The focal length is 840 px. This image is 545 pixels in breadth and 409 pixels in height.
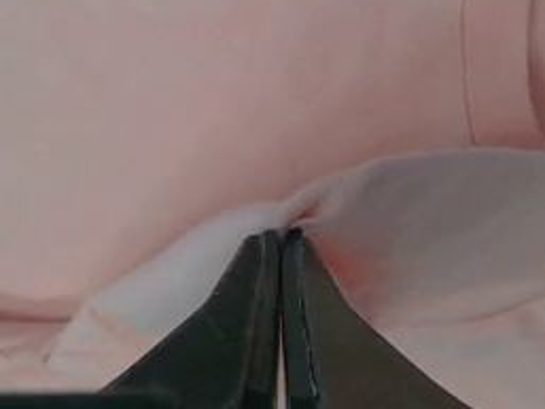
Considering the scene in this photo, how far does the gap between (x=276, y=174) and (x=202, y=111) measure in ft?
0.115

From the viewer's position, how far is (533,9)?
0.796ft

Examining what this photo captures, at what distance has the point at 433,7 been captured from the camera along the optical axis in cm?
25.3

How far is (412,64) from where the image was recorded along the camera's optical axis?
261 mm

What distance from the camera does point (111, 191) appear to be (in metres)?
0.318

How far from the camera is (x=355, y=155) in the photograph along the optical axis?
276mm

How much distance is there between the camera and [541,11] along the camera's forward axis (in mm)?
242

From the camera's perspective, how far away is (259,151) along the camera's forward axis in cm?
28.9

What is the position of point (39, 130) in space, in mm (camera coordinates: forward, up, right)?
(324, 29, -90)

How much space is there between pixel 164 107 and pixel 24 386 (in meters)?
0.144

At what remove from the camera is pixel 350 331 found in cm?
9.8

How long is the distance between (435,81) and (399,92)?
1.2 centimetres

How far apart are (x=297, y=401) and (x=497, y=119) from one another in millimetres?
192

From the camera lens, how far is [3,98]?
327 mm

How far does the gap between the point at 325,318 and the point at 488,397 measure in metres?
0.179

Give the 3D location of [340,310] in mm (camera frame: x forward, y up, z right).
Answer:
(106, -13, 9)

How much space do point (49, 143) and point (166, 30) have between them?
6.9cm

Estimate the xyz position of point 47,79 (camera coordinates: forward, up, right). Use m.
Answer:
(0.316, 0.048, -0.085)
